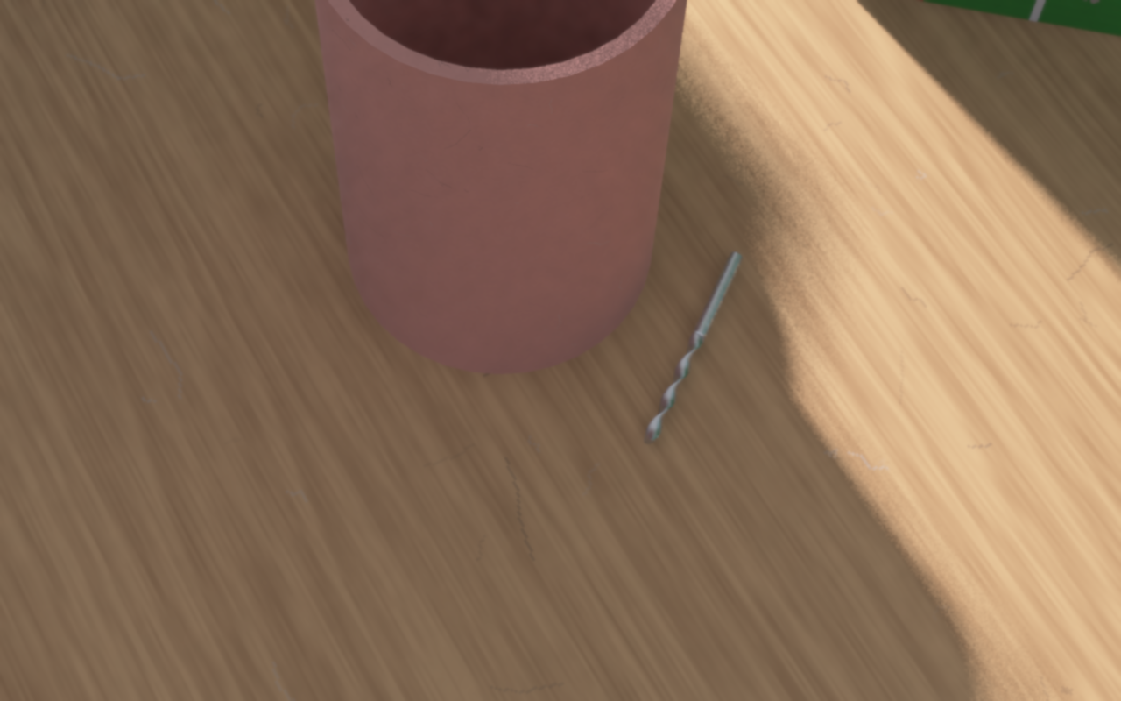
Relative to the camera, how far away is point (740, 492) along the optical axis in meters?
0.395

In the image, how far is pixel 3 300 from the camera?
41.1cm

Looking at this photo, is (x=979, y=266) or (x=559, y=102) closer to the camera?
(x=559, y=102)

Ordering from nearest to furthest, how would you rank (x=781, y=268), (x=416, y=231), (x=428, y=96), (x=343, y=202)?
(x=428, y=96) → (x=416, y=231) → (x=343, y=202) → (x=781, y=268)

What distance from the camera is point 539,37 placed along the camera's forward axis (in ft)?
1.333

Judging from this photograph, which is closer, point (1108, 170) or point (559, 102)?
point (559, 102)

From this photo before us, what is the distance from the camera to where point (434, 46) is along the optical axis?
405 mm

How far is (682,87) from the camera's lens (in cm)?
44.3

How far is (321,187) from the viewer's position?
42.7 cm

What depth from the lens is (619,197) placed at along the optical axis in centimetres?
36.2

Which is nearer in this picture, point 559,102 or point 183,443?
point 559,102

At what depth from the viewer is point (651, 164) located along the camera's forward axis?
36.6 cm

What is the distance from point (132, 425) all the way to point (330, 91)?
0.090 m

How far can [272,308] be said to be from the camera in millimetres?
412

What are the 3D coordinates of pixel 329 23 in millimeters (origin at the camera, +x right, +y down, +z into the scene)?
(-40, -56, 329)

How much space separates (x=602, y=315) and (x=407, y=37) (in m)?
0.070

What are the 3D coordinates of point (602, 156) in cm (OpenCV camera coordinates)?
(0.8, -3.5, 34.4)

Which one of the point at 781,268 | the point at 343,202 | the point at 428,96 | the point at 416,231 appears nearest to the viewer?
the point at 428,96

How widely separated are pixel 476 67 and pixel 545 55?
16 mm

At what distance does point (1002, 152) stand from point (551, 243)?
130 mm

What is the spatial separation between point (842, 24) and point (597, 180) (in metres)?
0.128

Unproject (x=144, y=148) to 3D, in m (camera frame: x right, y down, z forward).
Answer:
(-0.094, -0.045, 0.431)

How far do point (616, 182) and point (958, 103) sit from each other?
0.403ft
